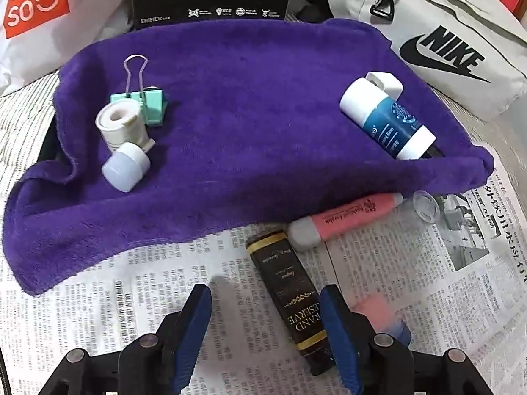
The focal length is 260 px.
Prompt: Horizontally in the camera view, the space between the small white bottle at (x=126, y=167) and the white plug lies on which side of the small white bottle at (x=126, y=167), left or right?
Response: right

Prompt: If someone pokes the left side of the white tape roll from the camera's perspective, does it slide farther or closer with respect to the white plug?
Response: closer

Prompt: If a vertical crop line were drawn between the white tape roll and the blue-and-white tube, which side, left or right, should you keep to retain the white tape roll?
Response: left

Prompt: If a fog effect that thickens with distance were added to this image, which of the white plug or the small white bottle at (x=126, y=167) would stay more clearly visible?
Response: the small white bottle

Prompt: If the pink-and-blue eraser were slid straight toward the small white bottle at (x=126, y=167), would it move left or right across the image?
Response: left

